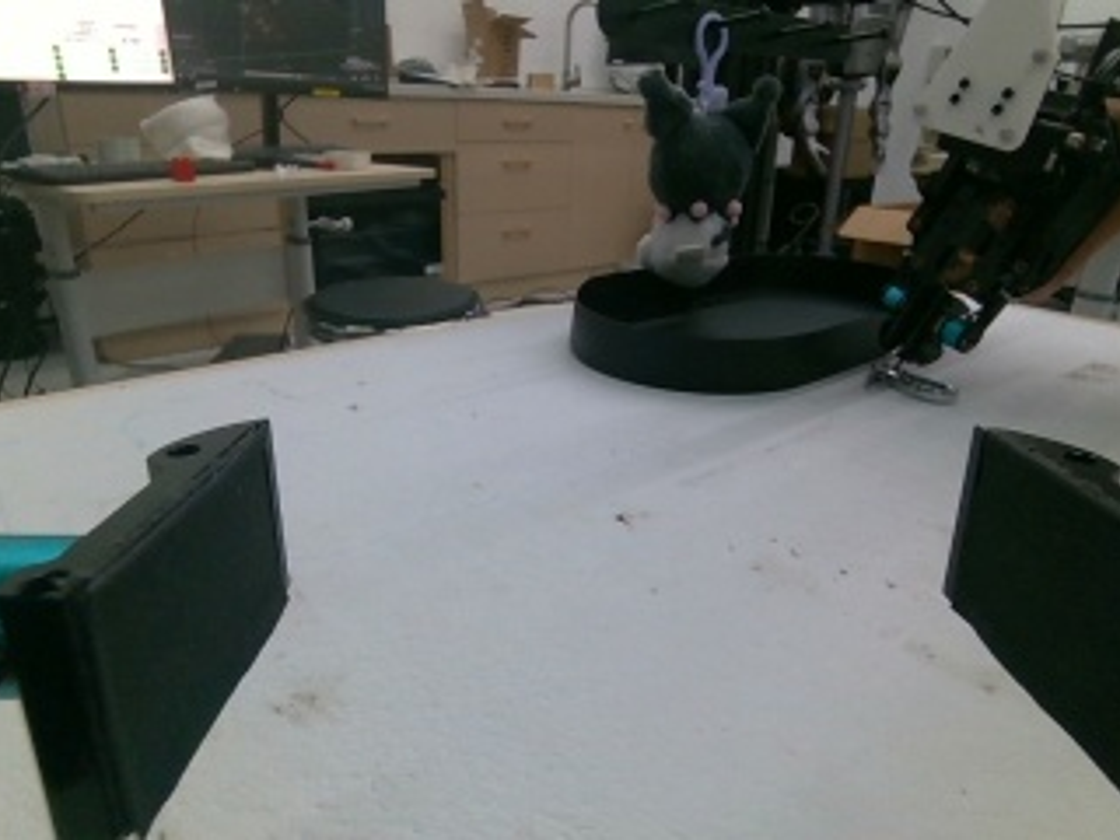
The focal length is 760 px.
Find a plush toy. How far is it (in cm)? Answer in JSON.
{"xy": [705, 141], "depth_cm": 45.0}
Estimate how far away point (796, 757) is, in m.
0.172
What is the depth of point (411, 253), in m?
2.867
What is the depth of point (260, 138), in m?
1.965
